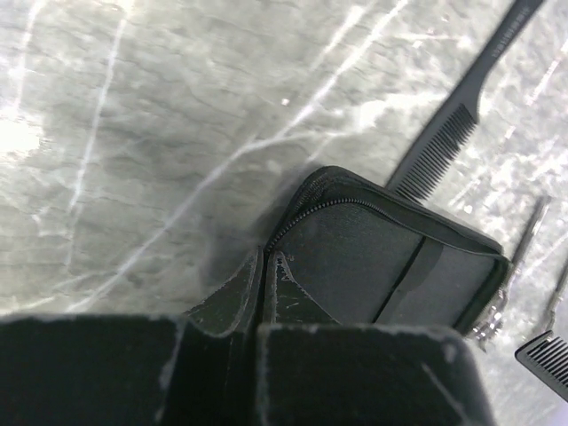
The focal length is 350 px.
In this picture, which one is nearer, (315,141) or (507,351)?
(315,141)

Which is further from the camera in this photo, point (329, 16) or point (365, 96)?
point (365, 96)

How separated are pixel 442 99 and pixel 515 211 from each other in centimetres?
14.0

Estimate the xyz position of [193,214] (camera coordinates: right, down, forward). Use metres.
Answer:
(-0.039, 0.000, 0.152)

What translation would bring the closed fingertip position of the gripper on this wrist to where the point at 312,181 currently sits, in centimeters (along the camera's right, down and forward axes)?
(2.0, -3.3, 1.0)

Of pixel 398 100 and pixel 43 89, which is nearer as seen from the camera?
pixel 43 89

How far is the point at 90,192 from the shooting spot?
0.425 ft

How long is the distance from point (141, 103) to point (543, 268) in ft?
1.269

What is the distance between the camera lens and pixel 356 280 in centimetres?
16.7

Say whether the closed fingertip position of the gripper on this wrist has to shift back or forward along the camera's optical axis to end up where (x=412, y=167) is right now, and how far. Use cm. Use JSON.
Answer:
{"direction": "forward", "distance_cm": 5.0}

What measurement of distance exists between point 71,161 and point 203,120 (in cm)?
5.0

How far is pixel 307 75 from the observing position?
0.150 m

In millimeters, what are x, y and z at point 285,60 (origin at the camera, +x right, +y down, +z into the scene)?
(1, -64, 143)

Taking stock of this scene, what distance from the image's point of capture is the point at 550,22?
0.669ft

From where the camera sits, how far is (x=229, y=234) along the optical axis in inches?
6.45

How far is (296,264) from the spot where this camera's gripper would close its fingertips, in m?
0.012

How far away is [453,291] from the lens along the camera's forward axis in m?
0.208

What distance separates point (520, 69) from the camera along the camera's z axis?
20.8cm

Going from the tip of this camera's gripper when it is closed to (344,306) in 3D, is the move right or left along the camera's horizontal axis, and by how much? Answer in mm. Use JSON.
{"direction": "right", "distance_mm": 37}

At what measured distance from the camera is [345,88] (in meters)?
0.160

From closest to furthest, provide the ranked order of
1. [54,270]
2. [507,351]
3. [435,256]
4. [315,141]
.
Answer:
[54,270] < [315,141] < [435,256] < [507,351]

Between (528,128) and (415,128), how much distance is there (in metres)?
0.107

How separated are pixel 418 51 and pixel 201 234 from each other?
0.137 meters

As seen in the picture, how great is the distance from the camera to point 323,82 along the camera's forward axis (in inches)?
6.06

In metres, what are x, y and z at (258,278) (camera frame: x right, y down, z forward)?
(-0.007, 0.019, 0.107)

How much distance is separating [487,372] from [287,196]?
0.360 meters

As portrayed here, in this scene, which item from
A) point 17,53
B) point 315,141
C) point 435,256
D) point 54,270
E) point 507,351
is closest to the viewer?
point 17,53
